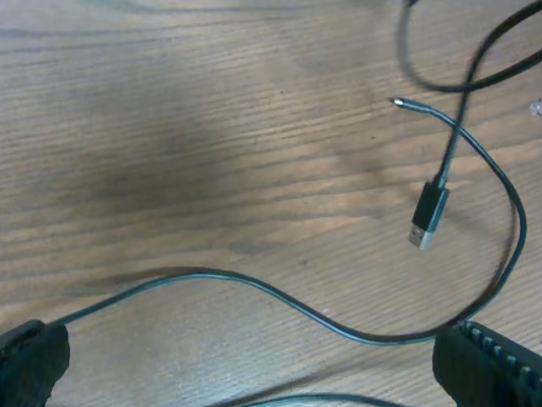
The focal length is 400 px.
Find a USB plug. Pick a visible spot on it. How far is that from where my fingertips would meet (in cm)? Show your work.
Where the fingertips would meet: at (250, 346), depth ≈ 9.5 cm
USB plug: at (432, 197), depth ≈ 31.3 cm
Forward = object depth - fingertip depth = 31.3 - 9.5 = 21.8 cm
Right of the fingertips ≈ 14.1 cm
Down from the fingertips ≈ -3.9 cm
Distance = √(forward² + right² + down²) = √(21.8² + 14.1² + (-3.9)²) = 26.3 cm
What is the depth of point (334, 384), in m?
0.265
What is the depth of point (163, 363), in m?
0.254
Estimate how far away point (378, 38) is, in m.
0.367
